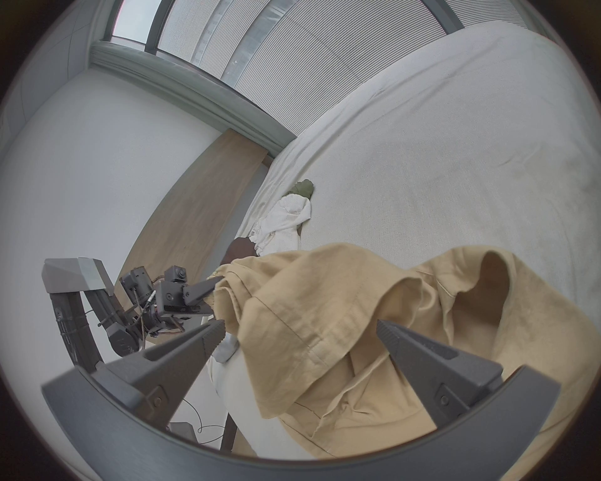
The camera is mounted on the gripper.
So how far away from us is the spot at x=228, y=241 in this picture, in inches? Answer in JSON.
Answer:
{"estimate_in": 36.5}
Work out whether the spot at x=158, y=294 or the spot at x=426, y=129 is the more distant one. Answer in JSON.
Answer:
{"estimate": "spot at x=426, y=129"}
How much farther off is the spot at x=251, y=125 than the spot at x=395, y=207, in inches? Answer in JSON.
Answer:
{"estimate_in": 32.5}
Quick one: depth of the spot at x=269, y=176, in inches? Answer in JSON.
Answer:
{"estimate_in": 39.6}
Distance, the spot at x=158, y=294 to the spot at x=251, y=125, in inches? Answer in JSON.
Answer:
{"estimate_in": 50.5}
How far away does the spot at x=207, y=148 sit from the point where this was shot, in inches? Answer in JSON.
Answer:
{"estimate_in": 37.3}
